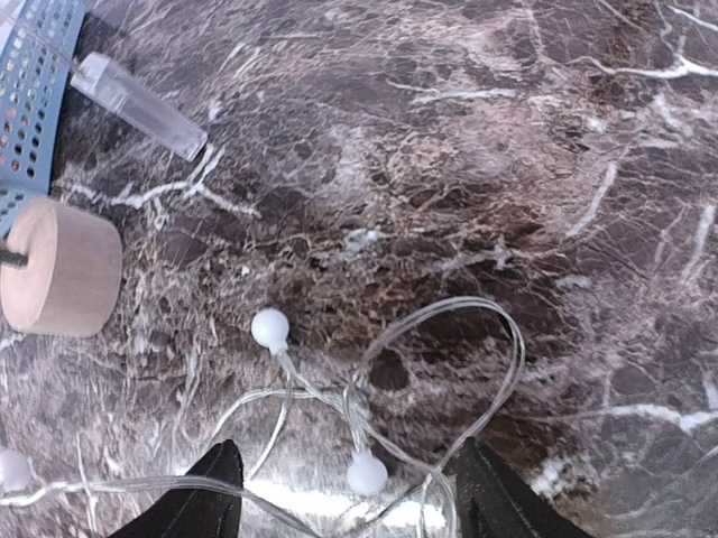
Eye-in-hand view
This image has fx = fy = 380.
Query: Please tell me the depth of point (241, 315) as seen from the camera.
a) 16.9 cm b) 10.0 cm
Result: a
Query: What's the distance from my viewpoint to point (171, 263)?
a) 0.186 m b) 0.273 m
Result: a
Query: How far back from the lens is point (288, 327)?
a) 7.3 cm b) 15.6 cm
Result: b
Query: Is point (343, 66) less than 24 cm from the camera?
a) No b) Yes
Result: b
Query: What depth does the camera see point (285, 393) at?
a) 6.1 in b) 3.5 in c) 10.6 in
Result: a
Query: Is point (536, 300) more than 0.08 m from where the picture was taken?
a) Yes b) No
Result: a
